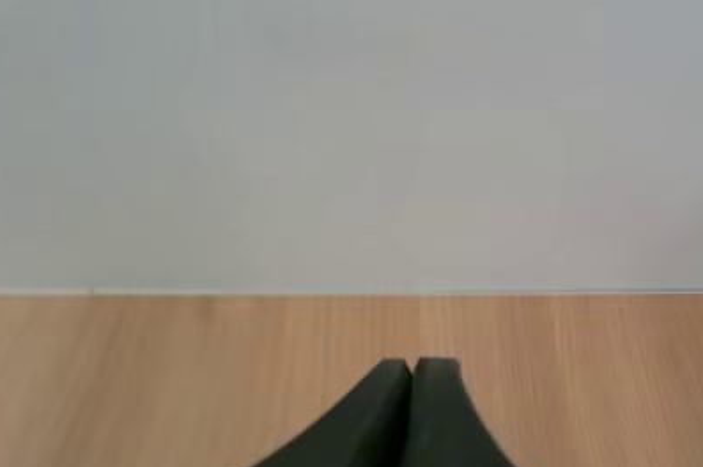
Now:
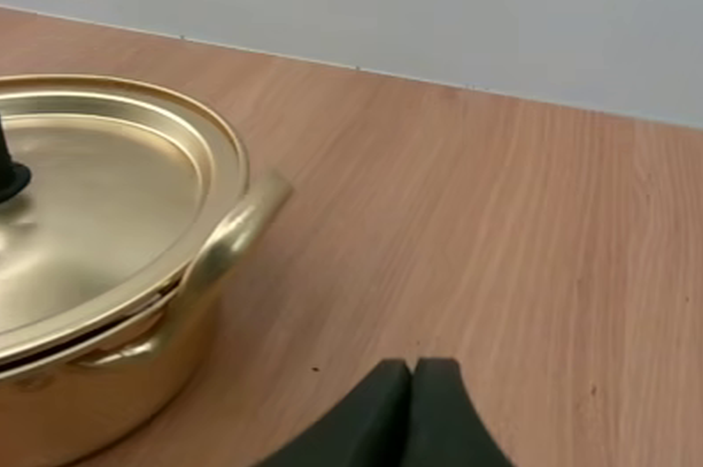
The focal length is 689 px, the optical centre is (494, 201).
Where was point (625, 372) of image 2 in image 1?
out of view
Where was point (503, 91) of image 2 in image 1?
[270, 287]
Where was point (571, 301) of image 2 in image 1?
out of view
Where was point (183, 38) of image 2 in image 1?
out of view
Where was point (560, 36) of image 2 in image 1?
[317, 233]
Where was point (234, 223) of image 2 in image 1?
out of view
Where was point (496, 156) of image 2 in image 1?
[263, 410]
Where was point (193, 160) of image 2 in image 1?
out of view
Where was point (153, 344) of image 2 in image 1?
out of view
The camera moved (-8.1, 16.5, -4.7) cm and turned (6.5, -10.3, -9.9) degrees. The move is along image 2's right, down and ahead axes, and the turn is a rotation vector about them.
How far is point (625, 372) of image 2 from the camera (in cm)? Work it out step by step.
Same point in image 1: out of view, so can't triangulate
Estimated depth ~ 28.9 cm
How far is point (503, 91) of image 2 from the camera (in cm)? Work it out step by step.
Same point in image 1: (270, 287)
Lens distortion: small
Corrected for the turn = (270, 287) rotated by (-6.5, 10.3, 9.9) degrees = (380, 334)
Disparity in y = 334 - 91 = 243 px
Pixels from centre = 334 - 201 = 133 px
Depth = (focal length * move down - pixels from centre * move ahead) / disparity = (689 * 16.5 - 133 * (-4.7)) / 243 = (11368.5 - (-625.1)) / 243 = 11993.6 / 243 = 49.4 cm
